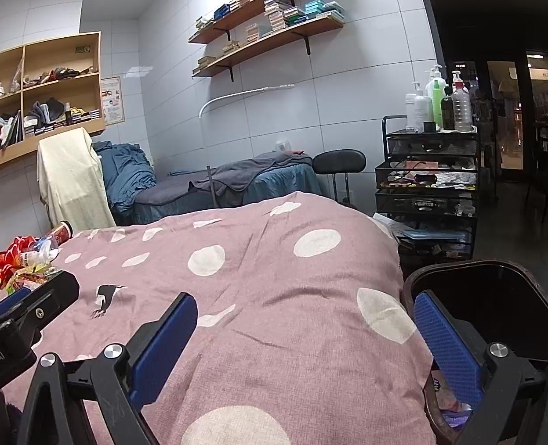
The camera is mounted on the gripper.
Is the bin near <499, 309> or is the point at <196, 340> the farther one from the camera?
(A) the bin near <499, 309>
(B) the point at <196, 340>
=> (A)
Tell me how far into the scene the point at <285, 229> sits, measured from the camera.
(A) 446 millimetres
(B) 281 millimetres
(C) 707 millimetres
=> (A)
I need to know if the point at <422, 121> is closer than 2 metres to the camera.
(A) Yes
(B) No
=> (A)
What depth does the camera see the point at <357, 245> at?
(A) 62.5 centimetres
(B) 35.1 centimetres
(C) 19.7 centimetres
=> (B)
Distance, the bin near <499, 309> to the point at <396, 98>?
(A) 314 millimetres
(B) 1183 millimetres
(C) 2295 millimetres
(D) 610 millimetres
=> (B)
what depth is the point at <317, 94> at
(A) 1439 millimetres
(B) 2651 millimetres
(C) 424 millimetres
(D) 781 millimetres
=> (A)
